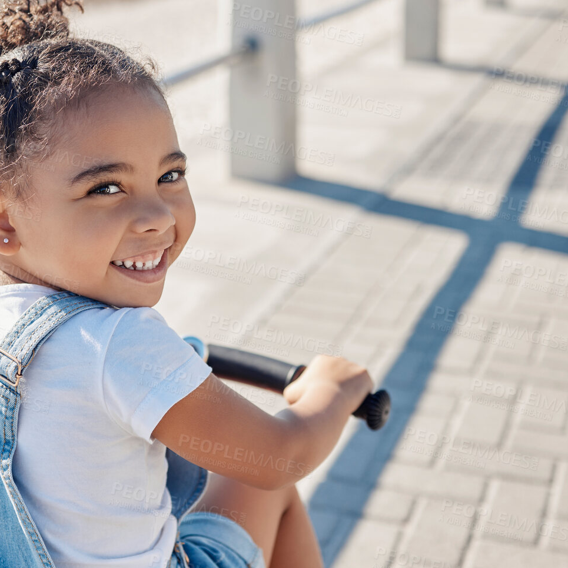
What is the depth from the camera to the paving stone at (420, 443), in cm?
311.3
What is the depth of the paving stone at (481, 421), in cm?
319.3
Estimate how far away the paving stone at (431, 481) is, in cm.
288.1
